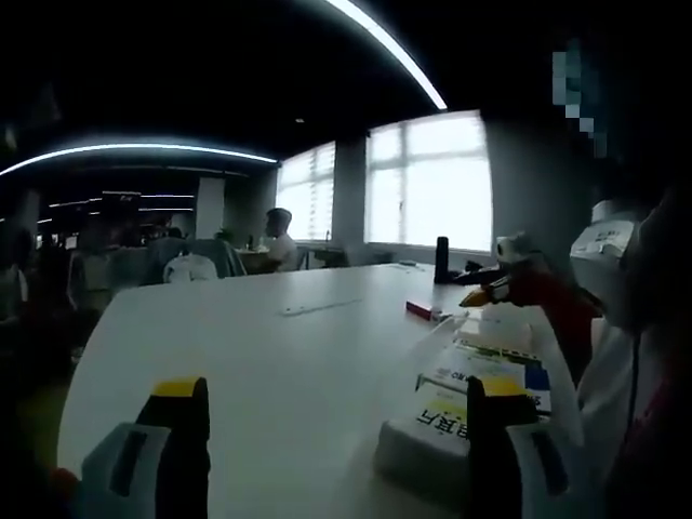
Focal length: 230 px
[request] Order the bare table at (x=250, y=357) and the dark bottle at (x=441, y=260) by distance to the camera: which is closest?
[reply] The bare table.
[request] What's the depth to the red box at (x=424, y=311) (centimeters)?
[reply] Roughly 52.8 centimeters.
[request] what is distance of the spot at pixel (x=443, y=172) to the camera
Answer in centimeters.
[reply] Roughly 237.1 centimeters.
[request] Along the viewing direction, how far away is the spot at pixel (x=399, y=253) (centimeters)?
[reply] Roughly 287.9 centimeters.
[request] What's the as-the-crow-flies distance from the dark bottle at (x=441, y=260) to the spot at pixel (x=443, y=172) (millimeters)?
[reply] Roughly 1911 millimeters.
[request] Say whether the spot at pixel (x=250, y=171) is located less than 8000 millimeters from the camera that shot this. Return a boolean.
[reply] True
